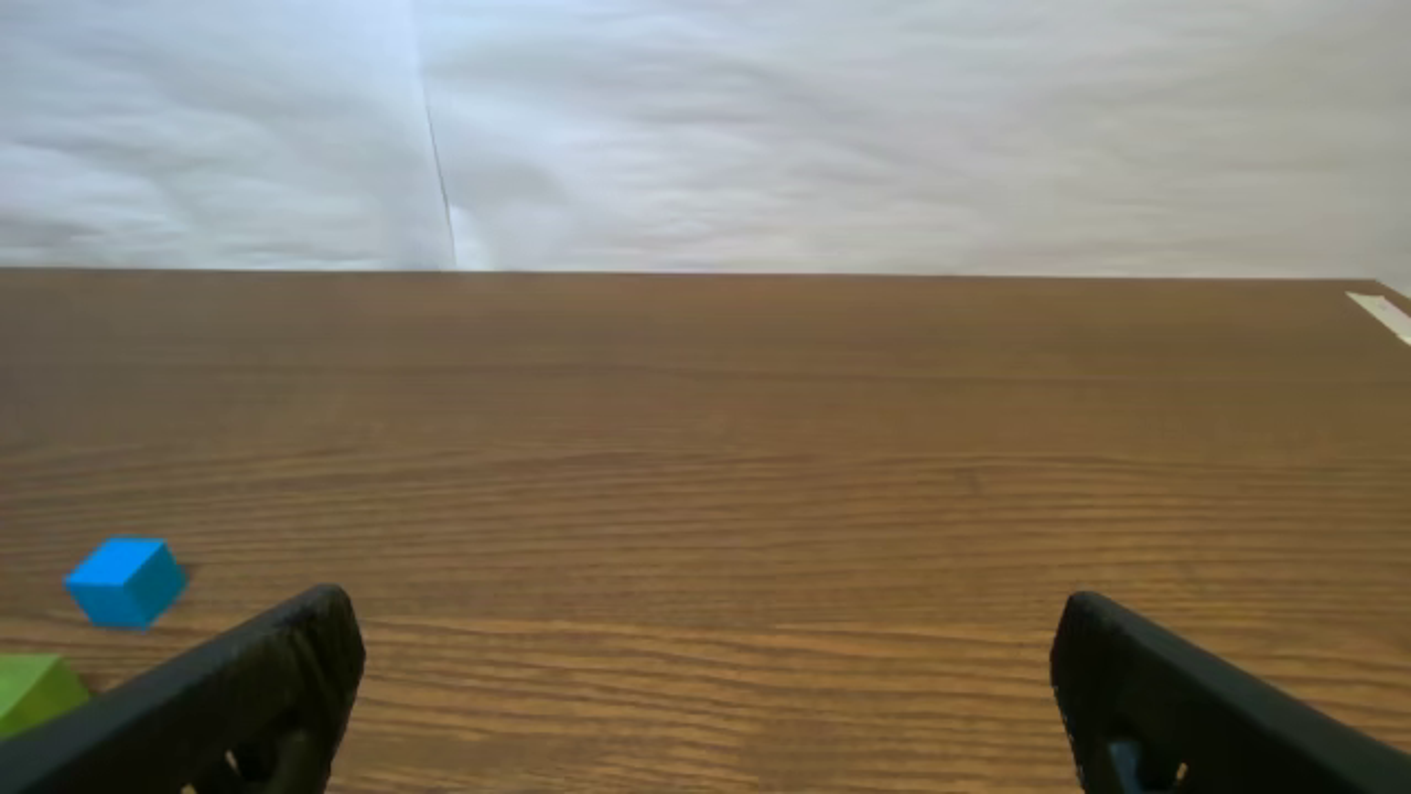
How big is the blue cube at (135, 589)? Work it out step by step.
Physical size ≈ 3.8 cm
Edge pixels: (96, 550), (160, 614)
Apparent size = √((160 − 96)² + (614 − 550)²) = 91 px
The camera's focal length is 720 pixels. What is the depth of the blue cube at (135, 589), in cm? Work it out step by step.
Depth = focal length × physical size / apparent size = 720 × 3.8 / 91 = 30.1 cm
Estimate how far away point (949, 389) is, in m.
0.479
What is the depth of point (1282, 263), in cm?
61.8
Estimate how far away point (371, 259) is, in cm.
63.9
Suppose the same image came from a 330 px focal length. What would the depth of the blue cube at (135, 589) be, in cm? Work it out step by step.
Depth = focal length × physical size / apparent size = 330 × 3.8 / 91 = 13.8 cm
